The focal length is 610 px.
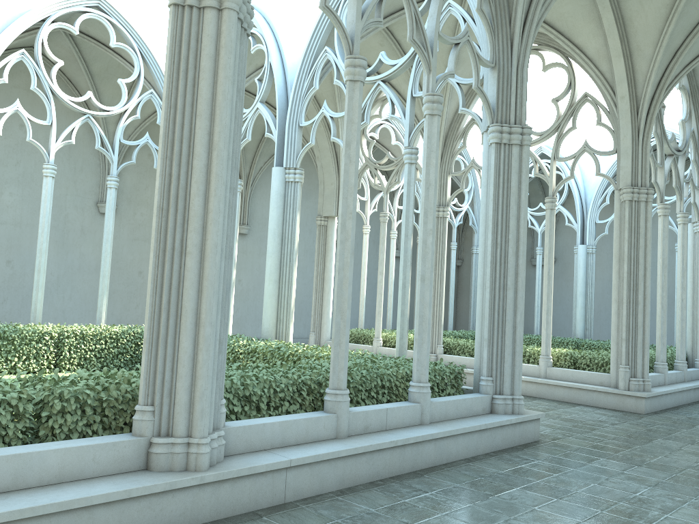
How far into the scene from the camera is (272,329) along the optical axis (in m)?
10.9

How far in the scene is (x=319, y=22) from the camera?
35.6 feet

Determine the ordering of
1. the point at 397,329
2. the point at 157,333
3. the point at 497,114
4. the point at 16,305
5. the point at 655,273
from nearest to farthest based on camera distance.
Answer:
the point at 157,333 < the point at 497,114 < the point at 397,329 < the point at 16,305 < the point at 655,273

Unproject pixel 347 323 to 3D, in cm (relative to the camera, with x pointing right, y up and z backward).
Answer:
(-2, -59, -580)

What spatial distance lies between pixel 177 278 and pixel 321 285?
12.5 m

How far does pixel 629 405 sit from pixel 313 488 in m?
7.77

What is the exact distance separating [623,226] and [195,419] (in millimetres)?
9380

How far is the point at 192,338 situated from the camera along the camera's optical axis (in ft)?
14.6

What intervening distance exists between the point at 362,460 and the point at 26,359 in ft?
25.9

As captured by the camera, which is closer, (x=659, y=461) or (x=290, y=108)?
(x=659, y=461)

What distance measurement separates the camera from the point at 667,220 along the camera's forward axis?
12.5 metres

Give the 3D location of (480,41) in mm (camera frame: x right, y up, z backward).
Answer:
(1824, 3081, -8445)

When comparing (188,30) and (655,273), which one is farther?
(655,273)

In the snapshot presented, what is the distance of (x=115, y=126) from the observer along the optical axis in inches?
661

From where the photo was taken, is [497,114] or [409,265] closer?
[497,114]

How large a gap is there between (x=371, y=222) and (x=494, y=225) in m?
17.1

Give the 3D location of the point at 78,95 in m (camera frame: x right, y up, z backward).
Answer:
(-7.38, 4.52, -16.46)

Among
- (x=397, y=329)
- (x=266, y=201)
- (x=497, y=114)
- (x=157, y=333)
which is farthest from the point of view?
(x=266, y=201)

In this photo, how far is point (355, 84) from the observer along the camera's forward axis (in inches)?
235

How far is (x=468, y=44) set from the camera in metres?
7.58

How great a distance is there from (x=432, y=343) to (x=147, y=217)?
9291 mm

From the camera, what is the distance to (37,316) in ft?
38.5

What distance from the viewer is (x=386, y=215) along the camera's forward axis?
51.6ft
